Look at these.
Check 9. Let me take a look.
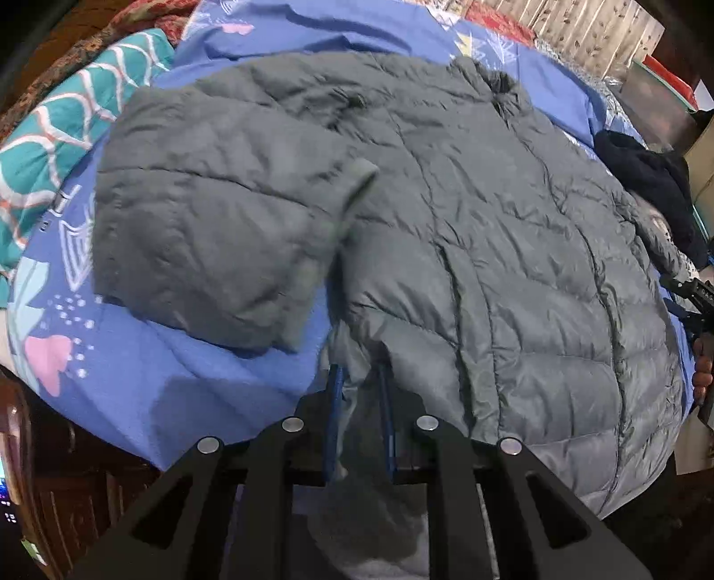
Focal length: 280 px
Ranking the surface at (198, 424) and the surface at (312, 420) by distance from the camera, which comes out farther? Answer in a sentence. In this photo, of the surface at (198, 424) and the surface at (312, 420), the more distant one is the surface at (198, 424).
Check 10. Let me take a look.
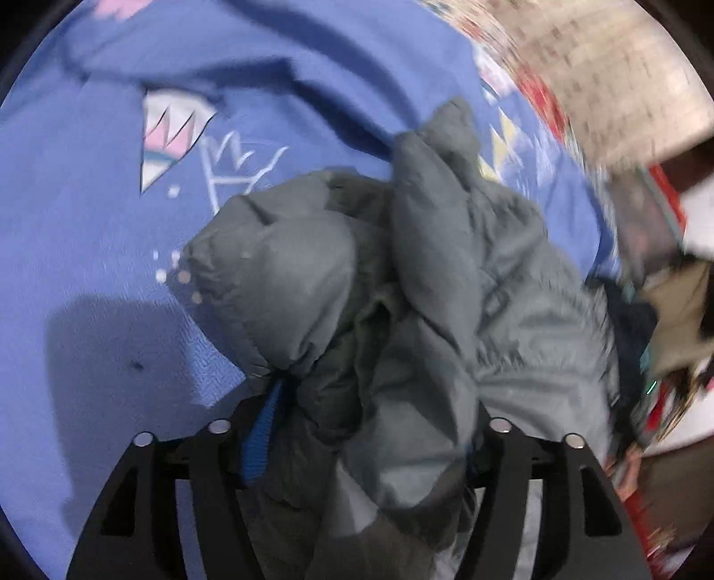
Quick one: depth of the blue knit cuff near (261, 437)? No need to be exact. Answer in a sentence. The distance between the lens and the blue knit cuff near (261, 437) is 8 cm.
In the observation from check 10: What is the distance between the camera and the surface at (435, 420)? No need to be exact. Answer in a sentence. Along the camera's viewing axis, the surface at (435, 420) is 8 cm out.
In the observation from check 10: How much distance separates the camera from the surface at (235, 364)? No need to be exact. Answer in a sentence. The surface at (235, 364) lies at roughly 11 cm from the camera.
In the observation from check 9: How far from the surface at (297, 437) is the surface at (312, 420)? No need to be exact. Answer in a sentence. The surface at (297, 437) lies at a distance from the surface at (312, 420) of about 1 cm.
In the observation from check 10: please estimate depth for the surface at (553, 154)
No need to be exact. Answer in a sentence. The image puts the surface at (553, 154) at a depth of 29 cm.
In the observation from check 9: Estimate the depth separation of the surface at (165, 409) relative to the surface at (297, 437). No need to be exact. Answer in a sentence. Along the optical axis, the surface at (165, 409) is offset behind the surface at (297, 437) by 5 cm.
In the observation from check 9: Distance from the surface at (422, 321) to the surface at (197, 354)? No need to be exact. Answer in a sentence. Between the surface at (197, 354) and the surface at (422, 321), the distance is 12 cm.
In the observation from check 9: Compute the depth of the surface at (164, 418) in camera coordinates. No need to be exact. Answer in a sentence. The distance between the lens and the surface at (164, 418) is 12 cm.
